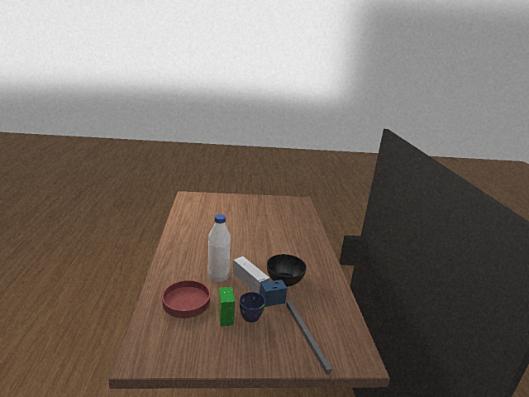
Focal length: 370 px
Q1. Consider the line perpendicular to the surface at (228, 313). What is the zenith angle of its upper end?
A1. 90°

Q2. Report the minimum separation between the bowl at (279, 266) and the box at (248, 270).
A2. 1.7 centimetres

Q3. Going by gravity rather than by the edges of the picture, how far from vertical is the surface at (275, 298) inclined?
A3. 0°

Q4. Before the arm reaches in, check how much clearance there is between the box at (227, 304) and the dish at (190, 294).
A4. 3.0 centimetres

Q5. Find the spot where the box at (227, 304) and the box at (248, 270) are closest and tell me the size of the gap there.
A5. 9.2 centimetres

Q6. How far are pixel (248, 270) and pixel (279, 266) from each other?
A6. 12.2 centimetres

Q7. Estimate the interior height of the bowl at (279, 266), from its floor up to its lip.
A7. 5.0 centimetres

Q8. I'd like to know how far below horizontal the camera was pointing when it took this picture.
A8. 24°

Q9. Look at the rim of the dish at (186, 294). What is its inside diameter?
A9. 11.6 centimetres

